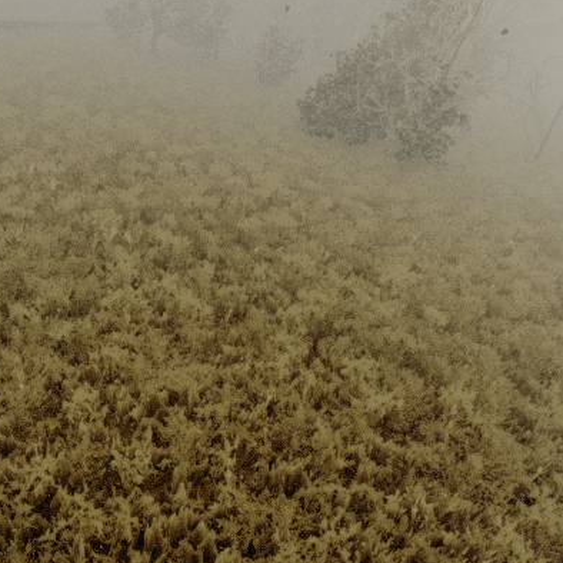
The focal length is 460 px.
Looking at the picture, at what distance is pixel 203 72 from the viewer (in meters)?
28.6

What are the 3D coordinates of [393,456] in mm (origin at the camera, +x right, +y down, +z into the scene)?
(1286, 2047, 5641)

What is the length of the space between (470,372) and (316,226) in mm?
5213

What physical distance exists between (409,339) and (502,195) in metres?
11.2

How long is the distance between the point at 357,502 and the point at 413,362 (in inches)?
111

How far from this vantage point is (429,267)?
1033 centimetres

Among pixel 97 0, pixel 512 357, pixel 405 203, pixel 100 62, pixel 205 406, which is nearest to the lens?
pixel 205 406

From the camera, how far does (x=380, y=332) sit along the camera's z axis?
7.25 m

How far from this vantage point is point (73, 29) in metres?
34.8

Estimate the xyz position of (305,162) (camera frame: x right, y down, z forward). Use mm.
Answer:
(739, -4070, 15538)

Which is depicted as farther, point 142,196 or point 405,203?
point 405,203

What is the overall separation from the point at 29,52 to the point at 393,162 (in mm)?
19757

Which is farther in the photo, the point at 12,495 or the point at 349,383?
the point at 349,383

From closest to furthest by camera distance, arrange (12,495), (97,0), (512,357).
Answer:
(12,495) → (512,357) → (97,0)

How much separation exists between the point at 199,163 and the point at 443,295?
743 centimetres

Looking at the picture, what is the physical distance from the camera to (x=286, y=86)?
2794cm

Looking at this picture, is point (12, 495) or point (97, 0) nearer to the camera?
point (12, 495)

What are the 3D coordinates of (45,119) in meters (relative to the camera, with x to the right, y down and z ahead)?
(-7.37, -5.06, 13.34)

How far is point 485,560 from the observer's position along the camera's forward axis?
15.9ft

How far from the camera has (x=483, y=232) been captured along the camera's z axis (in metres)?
13.0

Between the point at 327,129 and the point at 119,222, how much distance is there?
14258 millimetres

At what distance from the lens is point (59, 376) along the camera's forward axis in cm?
519
